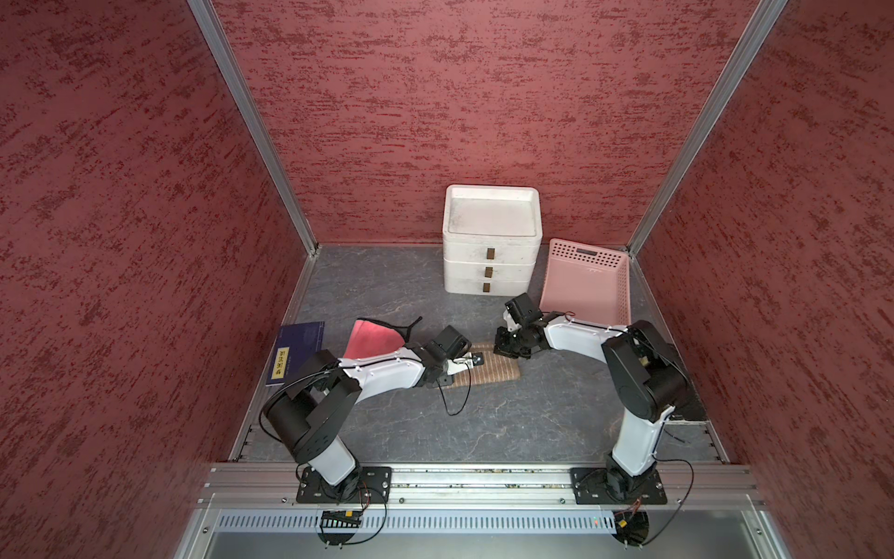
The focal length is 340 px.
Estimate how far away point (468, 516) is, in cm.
72.2
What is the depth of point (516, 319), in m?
0.815
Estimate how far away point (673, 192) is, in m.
1.055
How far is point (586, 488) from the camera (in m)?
0.746
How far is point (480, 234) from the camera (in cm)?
92.8
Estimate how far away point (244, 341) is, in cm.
88.8
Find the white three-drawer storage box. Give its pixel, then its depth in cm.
(492, 235), 91.6 cm
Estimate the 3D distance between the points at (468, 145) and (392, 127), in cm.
21.4
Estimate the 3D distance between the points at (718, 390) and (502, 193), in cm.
77.9
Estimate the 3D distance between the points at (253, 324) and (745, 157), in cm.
131.6
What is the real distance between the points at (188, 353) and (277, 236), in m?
0.456
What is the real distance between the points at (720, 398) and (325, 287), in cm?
117.5
